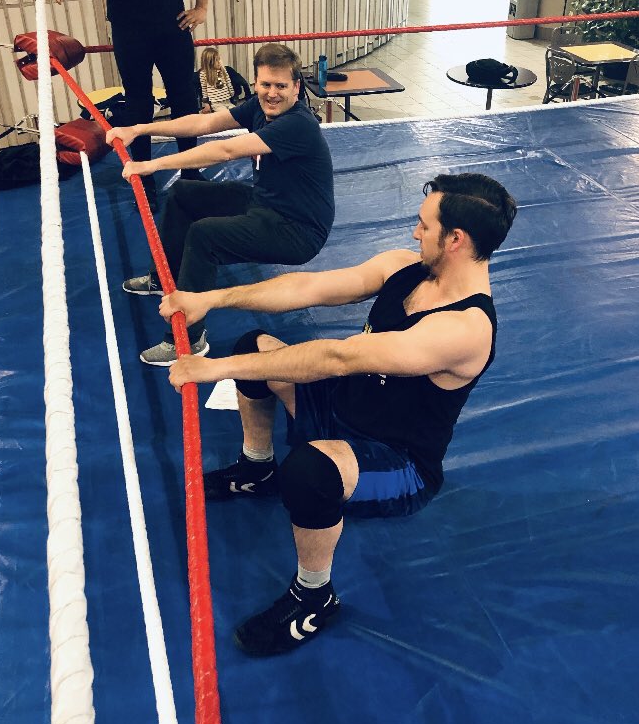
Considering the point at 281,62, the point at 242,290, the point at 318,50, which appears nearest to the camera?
the point at 242,290

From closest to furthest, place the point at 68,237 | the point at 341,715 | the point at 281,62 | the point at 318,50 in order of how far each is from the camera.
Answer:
1. the point at 341,715
2. the point at 281,62
3. the point at 68,237
4. the point at 318,50

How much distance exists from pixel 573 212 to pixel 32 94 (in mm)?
4143

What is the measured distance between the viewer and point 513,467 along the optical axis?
2009 millimetres

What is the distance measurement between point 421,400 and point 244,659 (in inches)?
25.9

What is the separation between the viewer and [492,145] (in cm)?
390

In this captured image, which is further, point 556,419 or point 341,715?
point 556,419

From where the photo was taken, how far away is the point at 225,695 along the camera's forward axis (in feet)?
4.87

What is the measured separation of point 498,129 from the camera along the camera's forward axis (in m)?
4.08

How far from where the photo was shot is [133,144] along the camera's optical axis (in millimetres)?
3088

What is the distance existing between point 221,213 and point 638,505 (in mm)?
1603

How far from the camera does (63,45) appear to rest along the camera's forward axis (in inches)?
115

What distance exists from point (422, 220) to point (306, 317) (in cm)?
112

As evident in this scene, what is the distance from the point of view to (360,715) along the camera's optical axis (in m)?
1.45

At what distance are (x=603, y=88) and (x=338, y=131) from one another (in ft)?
9.90

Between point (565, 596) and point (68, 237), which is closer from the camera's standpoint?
point (565, 596)

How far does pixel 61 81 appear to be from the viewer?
5.49 metres

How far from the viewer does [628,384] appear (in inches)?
90.6

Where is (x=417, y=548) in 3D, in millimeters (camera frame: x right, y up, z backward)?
(238, -450, -1785)

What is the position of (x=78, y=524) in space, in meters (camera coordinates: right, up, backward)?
(-0.24, -0.16, -0.75)

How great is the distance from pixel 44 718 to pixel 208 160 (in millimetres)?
1553

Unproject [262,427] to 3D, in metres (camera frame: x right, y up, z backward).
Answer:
(-0.15, -0.17, -1.88)

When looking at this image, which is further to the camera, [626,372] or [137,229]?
[137,229]
